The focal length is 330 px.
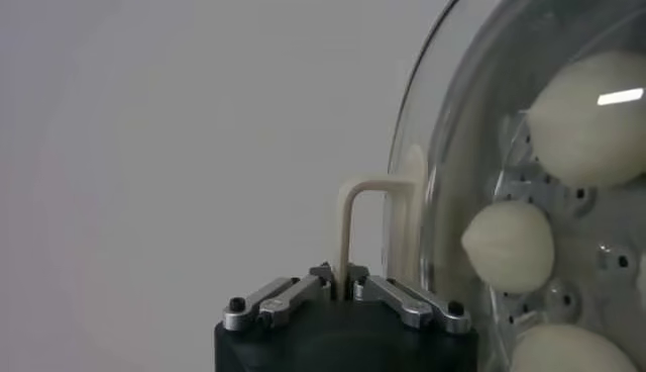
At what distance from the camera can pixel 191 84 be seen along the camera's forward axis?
0.544 meters

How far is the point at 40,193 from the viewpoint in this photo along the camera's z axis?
55.0 cm

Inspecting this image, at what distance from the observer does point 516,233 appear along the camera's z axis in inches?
10.06

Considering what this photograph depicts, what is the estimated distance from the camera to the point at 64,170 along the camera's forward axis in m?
0.550

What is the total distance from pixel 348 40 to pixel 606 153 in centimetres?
42.1

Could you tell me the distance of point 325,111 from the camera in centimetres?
54.7

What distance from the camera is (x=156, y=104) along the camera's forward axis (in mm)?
545

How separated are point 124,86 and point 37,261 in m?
0.326

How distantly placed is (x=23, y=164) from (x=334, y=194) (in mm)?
521

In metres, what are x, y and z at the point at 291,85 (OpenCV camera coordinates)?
(-0.052, -0.173, 0.546)

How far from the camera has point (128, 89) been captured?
1.792ft

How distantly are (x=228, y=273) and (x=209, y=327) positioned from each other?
9.5 cm

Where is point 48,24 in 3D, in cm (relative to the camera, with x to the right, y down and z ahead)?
(-45.3, -27.5, 54.6)

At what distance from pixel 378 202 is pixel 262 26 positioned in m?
0.344

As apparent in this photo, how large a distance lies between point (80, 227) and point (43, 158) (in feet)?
0.428

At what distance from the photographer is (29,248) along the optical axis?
552 mm

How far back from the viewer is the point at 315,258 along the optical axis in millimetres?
550

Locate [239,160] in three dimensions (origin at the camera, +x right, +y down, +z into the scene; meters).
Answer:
(-0.137, -0.051, 0.547)
